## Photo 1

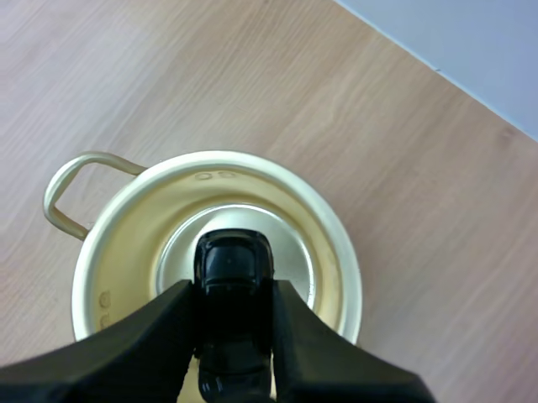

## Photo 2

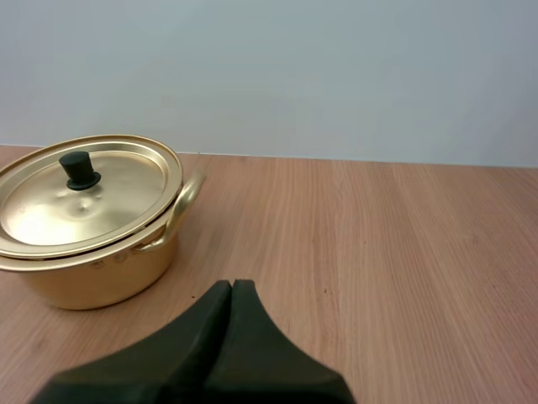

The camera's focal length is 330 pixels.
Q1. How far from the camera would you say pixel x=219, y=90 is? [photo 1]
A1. Estimated at 25.3 centimeters.

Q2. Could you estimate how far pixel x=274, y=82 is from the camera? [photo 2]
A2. Approximately 42.7 centimeters.

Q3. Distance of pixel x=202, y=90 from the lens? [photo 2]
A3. Approximately 44.2 centimeters.

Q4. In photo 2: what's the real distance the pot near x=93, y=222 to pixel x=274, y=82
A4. roughly 28.4 centimeters

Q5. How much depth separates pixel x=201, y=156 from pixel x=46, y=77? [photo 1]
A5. Close to 10.5 centimeters.

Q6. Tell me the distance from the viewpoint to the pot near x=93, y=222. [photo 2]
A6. That's 25.0 centimeters.

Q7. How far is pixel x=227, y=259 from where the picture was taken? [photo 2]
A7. It's roughly 31.6 centimeters from the lens.

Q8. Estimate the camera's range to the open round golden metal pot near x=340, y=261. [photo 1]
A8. Estimated at 16.0 centimeters.

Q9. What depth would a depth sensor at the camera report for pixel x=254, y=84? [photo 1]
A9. That's 25.1 centimeters.

